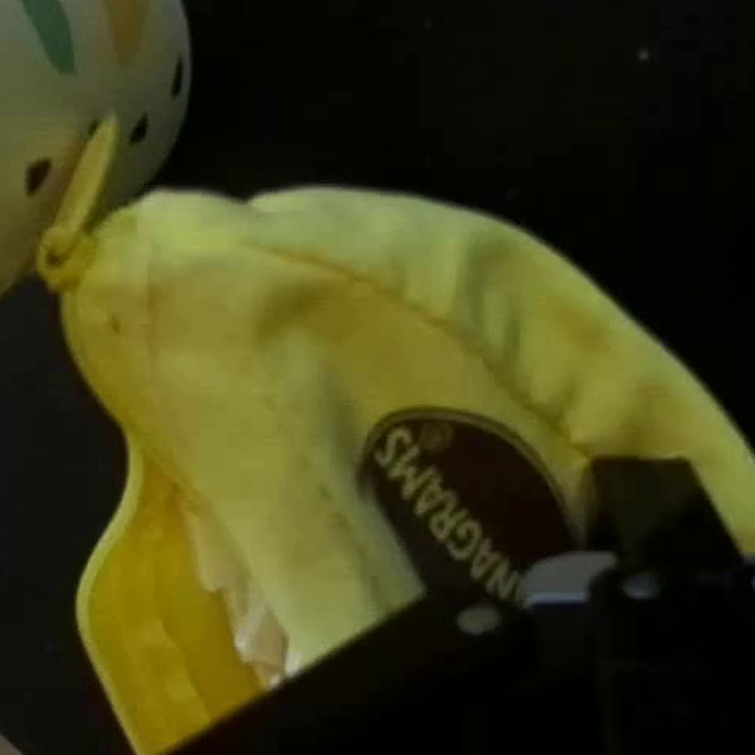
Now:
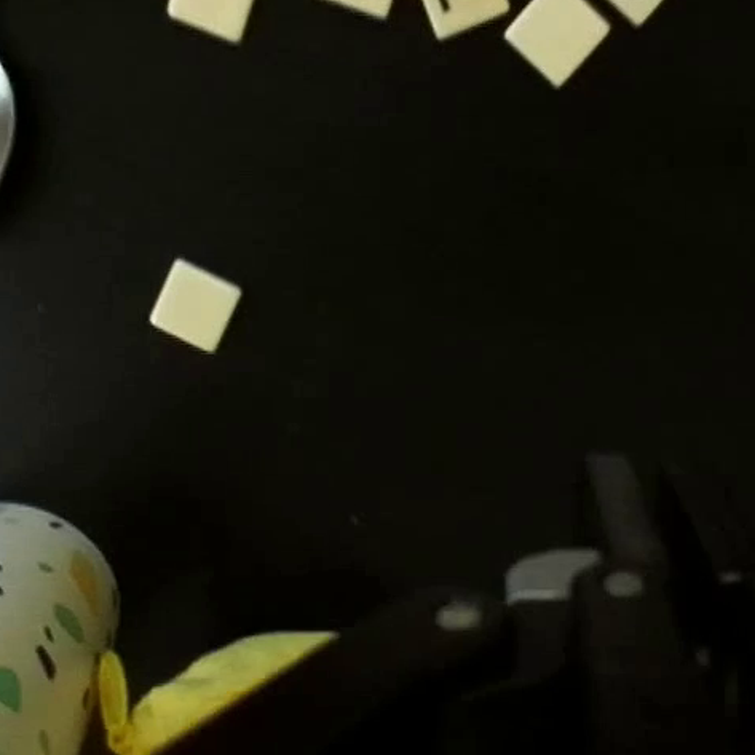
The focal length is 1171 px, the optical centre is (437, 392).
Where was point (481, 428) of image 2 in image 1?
out of view
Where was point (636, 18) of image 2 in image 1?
out of view
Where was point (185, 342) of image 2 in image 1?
out of view
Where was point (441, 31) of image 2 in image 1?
out of view
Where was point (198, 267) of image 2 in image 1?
out of view
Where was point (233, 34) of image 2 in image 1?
out of view
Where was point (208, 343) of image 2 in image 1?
out of view
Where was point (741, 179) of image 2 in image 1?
out of view
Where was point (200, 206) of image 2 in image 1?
out of view
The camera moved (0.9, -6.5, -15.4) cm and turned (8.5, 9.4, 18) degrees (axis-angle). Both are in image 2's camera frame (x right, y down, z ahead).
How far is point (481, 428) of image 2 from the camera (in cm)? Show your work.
Match in image 1: out of view, so can't triangulate
Depth ≈ 32.1 cm
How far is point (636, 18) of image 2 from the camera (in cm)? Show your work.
Match in image 1: out of view, so can't triangulate
Depth ≈ 28.2 cm
